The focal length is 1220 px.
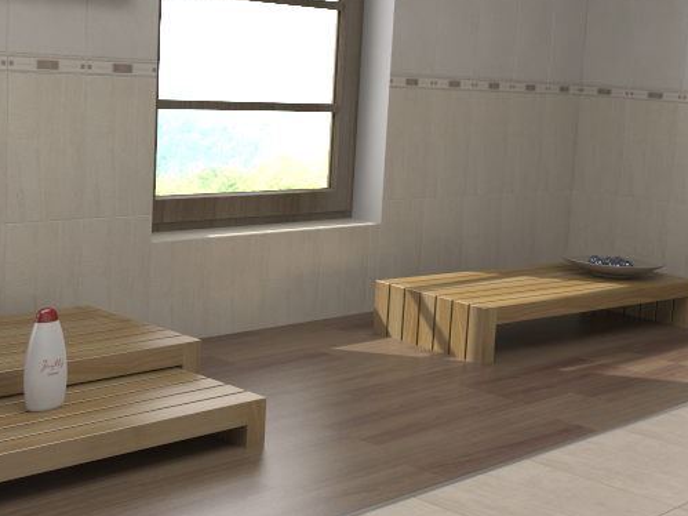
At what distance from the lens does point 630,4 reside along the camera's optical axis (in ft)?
20.4

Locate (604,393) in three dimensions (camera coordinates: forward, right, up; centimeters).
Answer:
(432, 93, -48)

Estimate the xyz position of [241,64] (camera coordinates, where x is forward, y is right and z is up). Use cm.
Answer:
(502, -42, 79)

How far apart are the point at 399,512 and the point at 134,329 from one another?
1.27 m

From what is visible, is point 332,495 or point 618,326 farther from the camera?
point 618,326

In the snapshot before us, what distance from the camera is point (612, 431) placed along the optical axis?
152 inches

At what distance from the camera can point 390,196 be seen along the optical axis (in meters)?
5.52

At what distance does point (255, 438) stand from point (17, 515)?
802 mm

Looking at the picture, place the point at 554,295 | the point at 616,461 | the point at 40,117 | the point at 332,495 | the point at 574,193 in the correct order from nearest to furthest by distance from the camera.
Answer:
the point at 332,495, the point at 616,461, the point at 40,117, the point at 554,295, the point at 574,193

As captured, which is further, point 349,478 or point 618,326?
point 618,326

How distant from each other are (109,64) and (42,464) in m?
1.78

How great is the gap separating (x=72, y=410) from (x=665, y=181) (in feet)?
12.4

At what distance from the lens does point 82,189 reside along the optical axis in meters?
4.34

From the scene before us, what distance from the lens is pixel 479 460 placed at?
11.5 feet

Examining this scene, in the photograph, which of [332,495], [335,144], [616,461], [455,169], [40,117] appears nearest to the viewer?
[332,495]

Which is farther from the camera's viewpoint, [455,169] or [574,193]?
[574,193]

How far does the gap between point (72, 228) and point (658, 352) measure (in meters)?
2.41

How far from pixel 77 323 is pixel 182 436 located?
829mm

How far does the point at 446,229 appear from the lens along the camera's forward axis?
5.83 m

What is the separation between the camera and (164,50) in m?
4.74

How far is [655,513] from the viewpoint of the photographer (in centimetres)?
315

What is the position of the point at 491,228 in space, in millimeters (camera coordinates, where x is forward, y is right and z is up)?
(6091, 739, 148)

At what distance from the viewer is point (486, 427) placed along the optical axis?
12.6 ft
